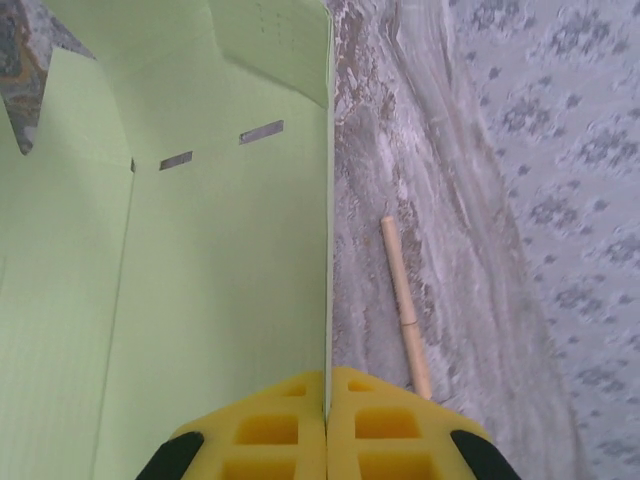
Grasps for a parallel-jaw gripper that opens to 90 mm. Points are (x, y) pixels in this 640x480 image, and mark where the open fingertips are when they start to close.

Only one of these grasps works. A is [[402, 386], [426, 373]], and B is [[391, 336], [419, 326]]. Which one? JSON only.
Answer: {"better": "B", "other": "off_balance"}

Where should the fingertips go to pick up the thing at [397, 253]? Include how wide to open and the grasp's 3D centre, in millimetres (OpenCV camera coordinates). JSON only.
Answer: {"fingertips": [[378, 322], [423, 305]], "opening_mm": 56, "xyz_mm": [60, 54, 291]}

